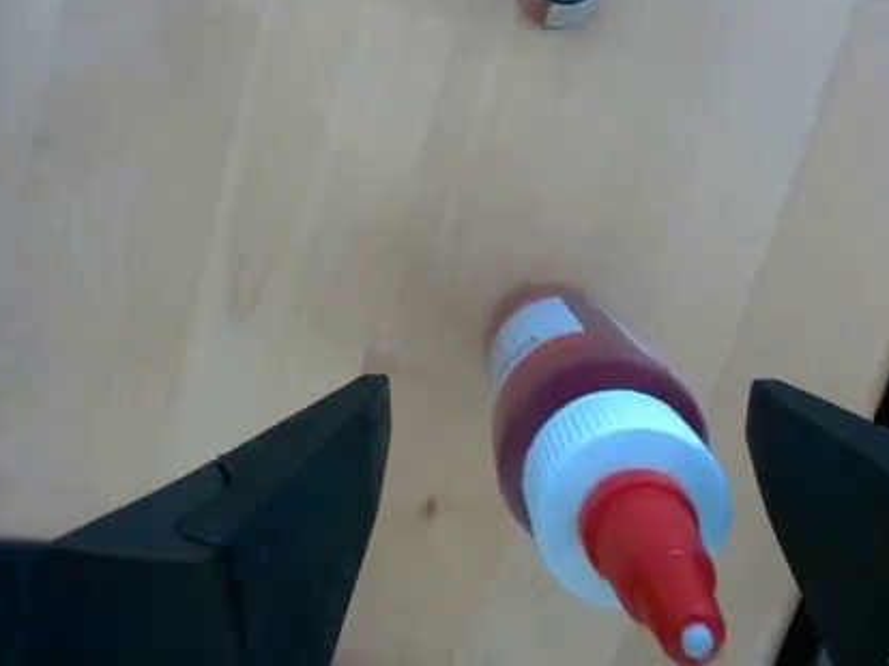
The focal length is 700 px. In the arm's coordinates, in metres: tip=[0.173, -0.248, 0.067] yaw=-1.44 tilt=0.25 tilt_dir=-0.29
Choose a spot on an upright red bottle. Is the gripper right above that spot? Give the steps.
Upright red bottle: pixel (602, 456)
Going straight down, the gripper lands at: (566, 407)
Offset right in the picture ~ 0.001 m
Offset up in the picture ~ -0.001 m
Picture right, in the arm's axes = (cos(yaw), sin(yaw)) = (cos(-1.44), sin(-1.44)) = (0.130, -0.991)
Picture up, in the arm's axes = (-sin(yaw), cos(yaw)) = (0.991, 0.130)
Move = offset right * picture right + offset up * picture up = 0.001 * (0.130, -0.991) + (-0.001) * (0.991, 0.130) = (-0.001, -0.001) m
New position = tip + move = (0.173, -0.248) + (-0.001, -0.001) = (0.172, -0.249) m
Distance to move = sqrt((-0.001)**2 + (-0.001)**2) = 0.001 m
Lined up (within 0.02 m)? 0.001 < 0.02, so yes
